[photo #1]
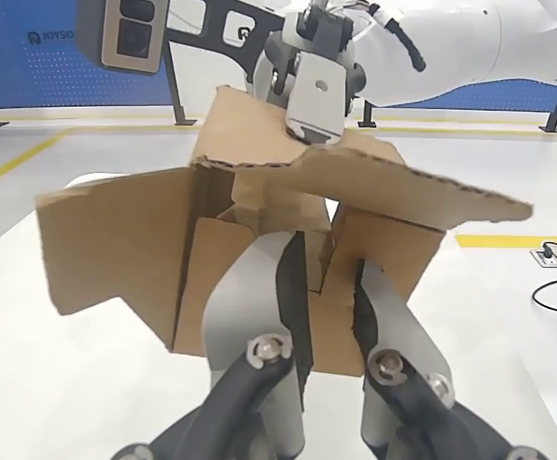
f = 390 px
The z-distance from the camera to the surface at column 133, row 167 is 2.45 m.
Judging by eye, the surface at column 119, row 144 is 2.86 m from the camera.
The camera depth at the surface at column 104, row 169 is 2.43 m.
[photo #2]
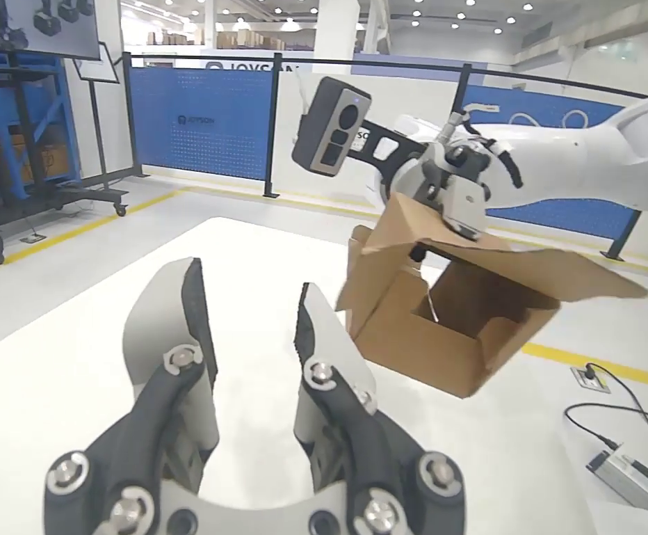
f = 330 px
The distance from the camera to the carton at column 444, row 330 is 0.19 m.
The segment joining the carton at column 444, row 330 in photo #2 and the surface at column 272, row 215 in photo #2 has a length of 2.75 m.
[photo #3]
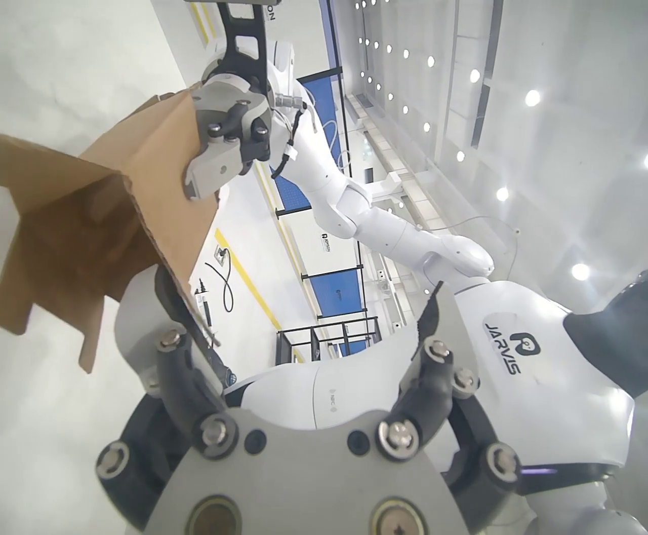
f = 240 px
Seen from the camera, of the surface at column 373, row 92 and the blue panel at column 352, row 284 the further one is the surface at column 373, row 92.
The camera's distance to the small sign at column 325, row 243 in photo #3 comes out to 3.98 m.
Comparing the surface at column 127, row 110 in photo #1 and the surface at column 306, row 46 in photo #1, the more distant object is the surface at column 127, row 110 in photo #1.
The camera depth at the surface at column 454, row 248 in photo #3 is 0.49 m.
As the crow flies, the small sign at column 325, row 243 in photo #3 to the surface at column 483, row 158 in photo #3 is 3.19 m.
